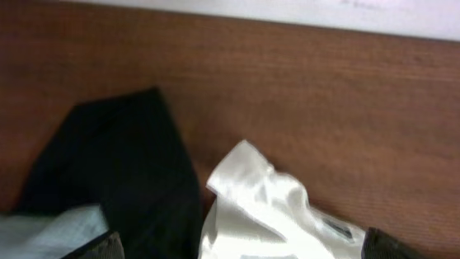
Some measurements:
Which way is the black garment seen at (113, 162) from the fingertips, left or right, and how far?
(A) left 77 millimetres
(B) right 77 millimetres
A
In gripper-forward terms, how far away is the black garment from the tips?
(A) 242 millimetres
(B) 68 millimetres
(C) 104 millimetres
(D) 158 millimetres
B
